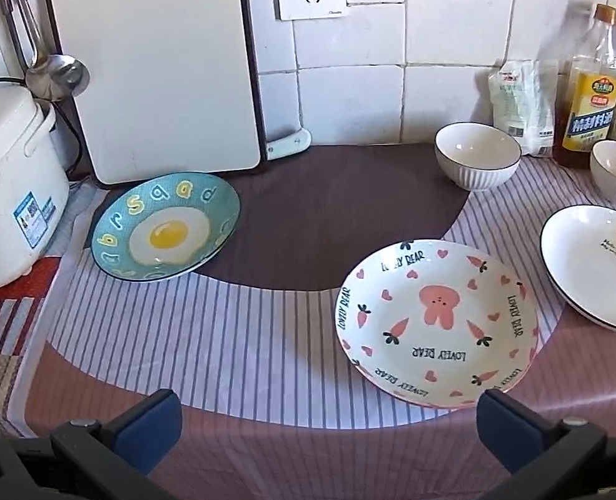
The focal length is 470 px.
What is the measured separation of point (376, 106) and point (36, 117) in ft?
1.589

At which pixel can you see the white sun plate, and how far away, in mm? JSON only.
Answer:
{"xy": [613, 268], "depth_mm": 487}

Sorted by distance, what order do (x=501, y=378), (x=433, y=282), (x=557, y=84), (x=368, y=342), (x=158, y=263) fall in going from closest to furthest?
(x=501, y=378) < (x=368, y=342) < (x=433, y=282) < (x=158, y=263) < (x=557, y=84)

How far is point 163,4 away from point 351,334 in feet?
1.515

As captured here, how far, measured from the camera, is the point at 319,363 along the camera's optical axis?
17.44 inches

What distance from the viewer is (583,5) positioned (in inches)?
20.49

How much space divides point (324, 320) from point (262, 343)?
0.068 meters

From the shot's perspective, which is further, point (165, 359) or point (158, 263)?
point (158, 263)

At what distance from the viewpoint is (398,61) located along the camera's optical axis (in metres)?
0.615

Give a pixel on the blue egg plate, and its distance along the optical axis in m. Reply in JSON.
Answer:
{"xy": [166, 227], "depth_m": 0.593}

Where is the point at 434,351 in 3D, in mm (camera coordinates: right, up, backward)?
(121, -96, -431)

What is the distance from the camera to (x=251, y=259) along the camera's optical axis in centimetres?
54.8

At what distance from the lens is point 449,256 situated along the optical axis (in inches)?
19.48

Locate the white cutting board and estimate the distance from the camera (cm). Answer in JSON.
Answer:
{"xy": [157, 55], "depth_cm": 56.1}

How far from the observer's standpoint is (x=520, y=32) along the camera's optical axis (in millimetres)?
567

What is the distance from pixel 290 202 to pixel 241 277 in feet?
0.446

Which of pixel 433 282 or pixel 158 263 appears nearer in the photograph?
pixel 433 282

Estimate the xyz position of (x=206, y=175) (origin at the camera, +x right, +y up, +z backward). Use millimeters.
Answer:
(-138, 102, -624)

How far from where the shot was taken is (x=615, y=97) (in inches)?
21.73

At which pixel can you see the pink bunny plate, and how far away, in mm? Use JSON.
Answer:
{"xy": [435, 321], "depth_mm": 456}

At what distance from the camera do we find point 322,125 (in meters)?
0.694

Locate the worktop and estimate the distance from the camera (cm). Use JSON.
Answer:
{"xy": [257, 337], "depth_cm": 47.0}
